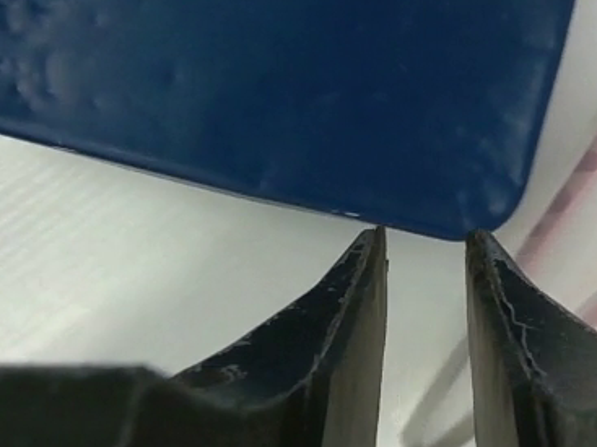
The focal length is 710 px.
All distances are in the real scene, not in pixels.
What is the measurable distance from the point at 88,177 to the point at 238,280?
6.4cm

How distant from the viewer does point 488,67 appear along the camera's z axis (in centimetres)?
21.3

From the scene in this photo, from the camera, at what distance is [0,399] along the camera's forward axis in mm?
37

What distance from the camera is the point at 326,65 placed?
0.208 metres

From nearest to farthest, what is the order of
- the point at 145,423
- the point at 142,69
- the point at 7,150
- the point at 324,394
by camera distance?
the point at 145,423
the point at 324,394
the point at 142,69
the point at 7,150

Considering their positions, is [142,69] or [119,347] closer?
[142,69]

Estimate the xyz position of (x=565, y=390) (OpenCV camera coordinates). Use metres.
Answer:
(0.026, 0.016, 0.066)

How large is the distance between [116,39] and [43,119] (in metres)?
0.029

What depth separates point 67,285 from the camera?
0.268 m

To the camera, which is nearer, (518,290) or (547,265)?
(518,290)

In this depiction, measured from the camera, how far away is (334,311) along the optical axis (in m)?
0.099

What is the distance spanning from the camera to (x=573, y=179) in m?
0.273

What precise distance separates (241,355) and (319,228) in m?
0.191

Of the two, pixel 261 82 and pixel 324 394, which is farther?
pixel 261 82

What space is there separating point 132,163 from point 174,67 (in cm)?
2.9

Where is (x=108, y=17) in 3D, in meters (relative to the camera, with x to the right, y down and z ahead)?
(-0.051, -0.057, 0.200)

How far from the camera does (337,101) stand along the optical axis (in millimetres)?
209

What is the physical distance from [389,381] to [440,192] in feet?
0.327

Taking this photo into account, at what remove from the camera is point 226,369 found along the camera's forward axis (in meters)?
0.080

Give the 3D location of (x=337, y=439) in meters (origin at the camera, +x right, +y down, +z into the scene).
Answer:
(0.004, 0.021, 0.072)

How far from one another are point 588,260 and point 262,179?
158 millimetres

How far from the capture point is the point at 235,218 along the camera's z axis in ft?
0.894

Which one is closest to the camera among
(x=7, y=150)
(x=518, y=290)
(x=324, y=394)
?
(x=324, y=394)
